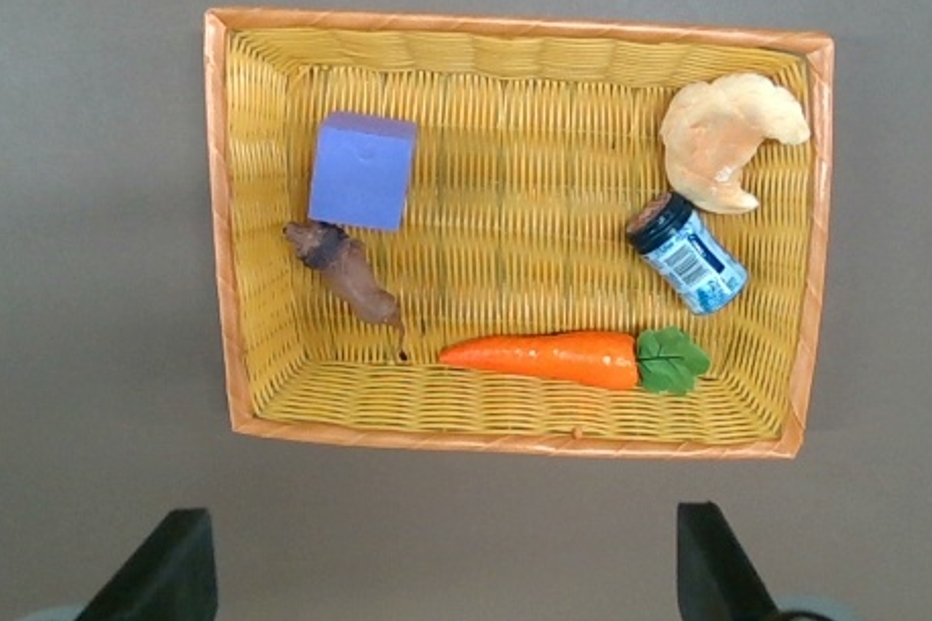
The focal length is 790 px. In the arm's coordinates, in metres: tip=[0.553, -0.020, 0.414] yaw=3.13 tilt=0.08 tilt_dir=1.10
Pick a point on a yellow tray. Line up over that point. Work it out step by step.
Yellow tray: at (517, 53)
Going straight down, the gripper lands at: (500, 206)
Gap right in the picture ≈ 0.014 m
Gap up in the picture ≈ 0.105 m
Picture right, in the arm's axes = (cos(yaw), sin(yaw)) = (cos(3.13), sin(3.13)) = (-1.000, 0.012)
Picture up, in the arm's axes = (-sin(yaw), cos(yaw)) = (-0.012, -1.000)
Move = gap right × picture right + gap up × picture up = 0.014 × (-1.000, 0.012) + 0.105 × (-0.012, -1.000) = (-0.015, -0.105) m
Target = tip + move = (0.553, -0.020) + (-0.015, -0.105) = (0.538, -0.125) m
Distance to move = √((-0.015)² + (-0.105)²) = 0.106 m
Lined up before the move (within 0.02 m)? 0.106 ≥ 0.02, so no
